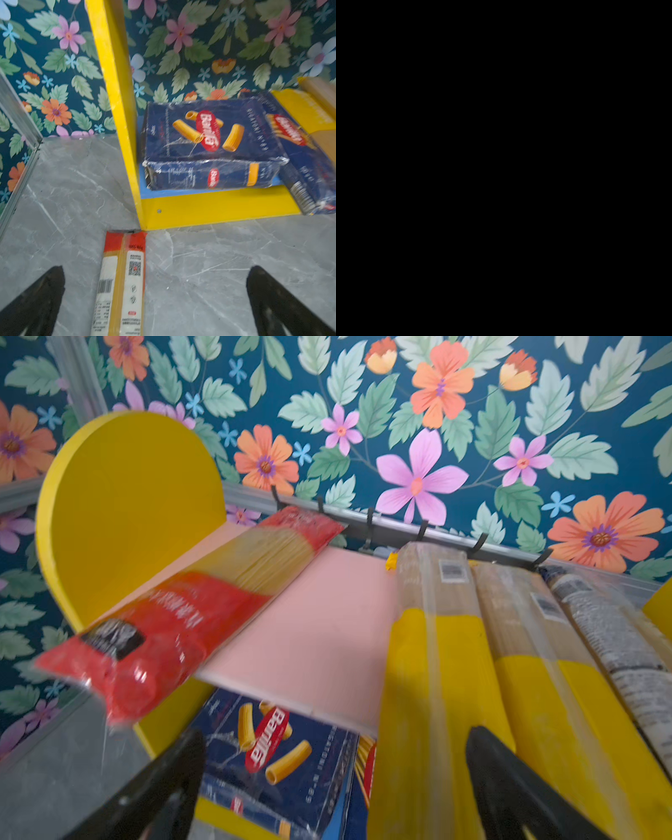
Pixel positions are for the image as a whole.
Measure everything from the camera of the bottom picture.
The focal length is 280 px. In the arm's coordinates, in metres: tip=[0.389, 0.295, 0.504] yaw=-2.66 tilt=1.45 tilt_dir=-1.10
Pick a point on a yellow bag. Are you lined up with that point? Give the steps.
Yellow bag: pixel (436, 677)
Spot straight below the gripper: (324, 799)
Error right in the picture ≈ 0.070 m
Error up in the picture ≈ 0.065 m
Picture right, in the arm's axes = (cos(yaw), sin(yaw)) = (cos(-2.66), sin(-2.66)) = (-0.886, -0.463)
Picture up, in the arm's axes = (-sin(yaw), cos(yaw)) = (0.463, -0.886)
Move = error right · picture right + error up · picture up = 0.070 · (-0.886, -0.463) + 0.065 · (0.463, -0.886) = (-0.032, -0.090) m
New position = tip + move = (0.389, 0.295) + (-0.032, -0.090) = (0.357, 0.205) m
Length of the move = √((-0.032)² + (-0.090)²) = 0.096 m
Lined up (within 0.02 m)? 0.096 ≥ 0.02, so no
